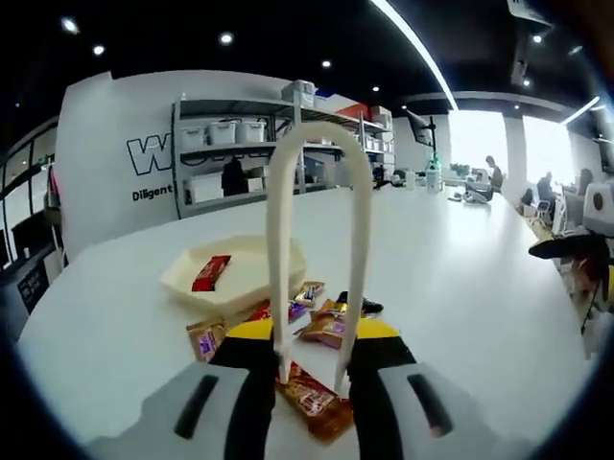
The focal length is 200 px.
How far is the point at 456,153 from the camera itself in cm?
368.2

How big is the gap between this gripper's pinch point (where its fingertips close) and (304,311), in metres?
0.081

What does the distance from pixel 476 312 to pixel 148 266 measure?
0.538 metres

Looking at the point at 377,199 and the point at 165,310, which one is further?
the point at 377,199

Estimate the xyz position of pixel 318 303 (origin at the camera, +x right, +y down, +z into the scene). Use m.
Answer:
(0.007, 0.080, 0.214)

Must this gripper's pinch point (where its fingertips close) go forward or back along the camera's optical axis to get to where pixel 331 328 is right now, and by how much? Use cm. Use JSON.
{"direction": "forward", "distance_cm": 2.8}

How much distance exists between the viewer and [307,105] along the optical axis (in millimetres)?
2311

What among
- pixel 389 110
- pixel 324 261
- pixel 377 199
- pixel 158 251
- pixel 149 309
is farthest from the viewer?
pixel 389 110

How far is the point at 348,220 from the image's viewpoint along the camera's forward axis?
1.762 feet

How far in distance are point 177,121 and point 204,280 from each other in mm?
1878

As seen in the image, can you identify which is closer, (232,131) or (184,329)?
(184,329)

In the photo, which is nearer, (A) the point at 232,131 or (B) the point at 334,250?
(B) the point at 334,250

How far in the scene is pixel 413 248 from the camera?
1.077 feet

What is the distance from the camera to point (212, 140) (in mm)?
1684

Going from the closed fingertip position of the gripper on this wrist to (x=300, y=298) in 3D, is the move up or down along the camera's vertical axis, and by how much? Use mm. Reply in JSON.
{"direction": "down", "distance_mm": 24}

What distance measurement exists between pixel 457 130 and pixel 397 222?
201.01 inches

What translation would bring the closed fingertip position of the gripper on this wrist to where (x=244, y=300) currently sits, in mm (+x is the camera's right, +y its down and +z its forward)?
(-64, 19, 62)

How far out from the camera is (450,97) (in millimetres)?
2812

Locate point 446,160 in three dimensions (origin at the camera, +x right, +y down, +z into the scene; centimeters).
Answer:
(327.4, -169.8, 390.1)

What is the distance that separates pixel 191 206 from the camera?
1680mm

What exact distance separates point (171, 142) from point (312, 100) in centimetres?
188.9

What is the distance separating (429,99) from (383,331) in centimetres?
548.4

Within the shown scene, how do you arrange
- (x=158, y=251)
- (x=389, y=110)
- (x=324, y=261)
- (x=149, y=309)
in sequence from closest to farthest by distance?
(x=149, y=309) → (x=324, y=261) → (x=158, y=251) → (x=389, y=110)

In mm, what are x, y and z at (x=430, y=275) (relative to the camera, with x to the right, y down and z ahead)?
(163, 62, 240)

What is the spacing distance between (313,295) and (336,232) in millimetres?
246

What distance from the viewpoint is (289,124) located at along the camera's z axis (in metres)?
2.825

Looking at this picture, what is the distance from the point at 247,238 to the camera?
35.5 centimetres
